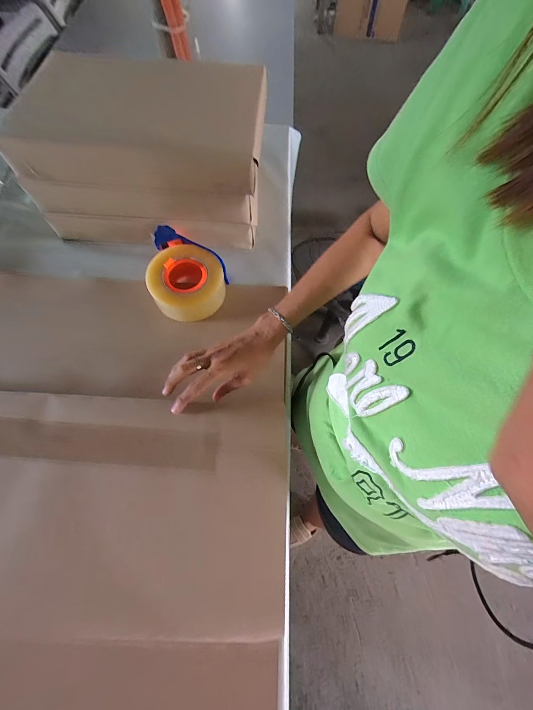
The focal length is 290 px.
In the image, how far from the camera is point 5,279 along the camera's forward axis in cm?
53.7

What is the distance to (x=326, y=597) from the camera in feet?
3.664

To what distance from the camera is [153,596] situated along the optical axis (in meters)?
0.313

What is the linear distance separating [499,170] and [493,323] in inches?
2.96

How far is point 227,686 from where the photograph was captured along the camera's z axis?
1.199ft

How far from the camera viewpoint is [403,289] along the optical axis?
0.200 meters

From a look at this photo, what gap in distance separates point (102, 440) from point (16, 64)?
225.5cm

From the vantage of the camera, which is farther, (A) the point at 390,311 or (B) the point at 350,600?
(B) the point at 350,600

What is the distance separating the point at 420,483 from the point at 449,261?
0.484 feet

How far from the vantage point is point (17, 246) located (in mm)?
578

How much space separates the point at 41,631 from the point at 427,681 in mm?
1395

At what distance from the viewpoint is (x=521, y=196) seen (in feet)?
0.438

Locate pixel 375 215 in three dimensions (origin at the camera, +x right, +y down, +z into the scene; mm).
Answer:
(136, -174, 359)

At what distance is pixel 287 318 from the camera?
403 mm

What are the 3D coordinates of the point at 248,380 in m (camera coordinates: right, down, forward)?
(-0.027, 0.037, 0.415)

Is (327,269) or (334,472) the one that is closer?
(334,472)

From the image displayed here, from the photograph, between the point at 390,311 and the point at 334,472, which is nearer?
the point at 390,311

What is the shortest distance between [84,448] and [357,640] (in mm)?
1312

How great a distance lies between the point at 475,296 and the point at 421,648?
151.3cm

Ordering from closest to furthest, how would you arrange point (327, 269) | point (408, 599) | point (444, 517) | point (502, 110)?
point (502, 110), point (444, 517), point (327, 269), point (408, 599)

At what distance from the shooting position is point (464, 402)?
0.571 ft

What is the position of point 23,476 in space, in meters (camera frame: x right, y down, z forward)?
(-0.302, 0.152, 0.358)

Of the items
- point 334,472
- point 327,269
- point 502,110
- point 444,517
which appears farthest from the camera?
point 327,269
